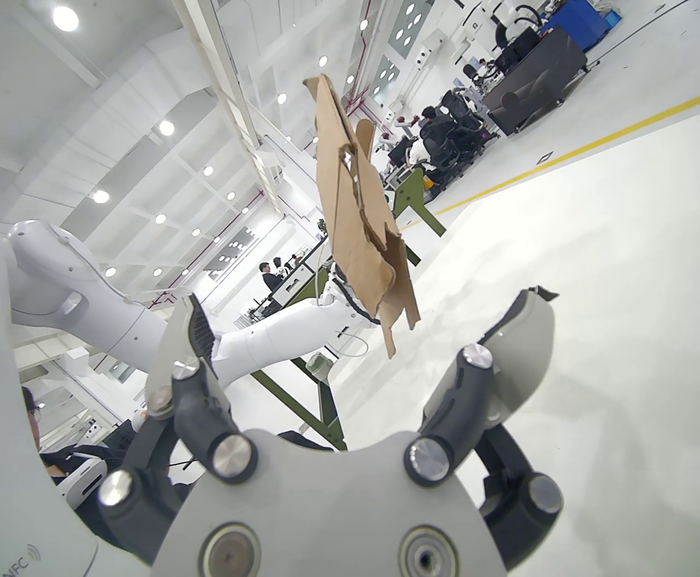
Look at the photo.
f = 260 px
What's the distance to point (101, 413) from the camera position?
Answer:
The camera is 13.1 ft from point (101, 413).
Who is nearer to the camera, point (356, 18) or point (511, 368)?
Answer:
Point (511, 368), by the look of it.
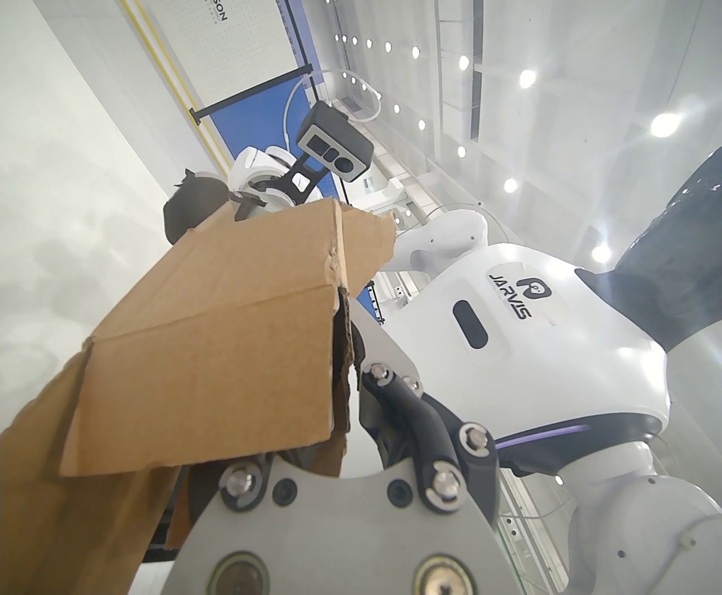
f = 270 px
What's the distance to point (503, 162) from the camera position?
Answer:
The camera is 15.1 ft from point (503, 162).
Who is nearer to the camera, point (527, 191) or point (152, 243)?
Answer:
Point (152, 243), by the look of it.
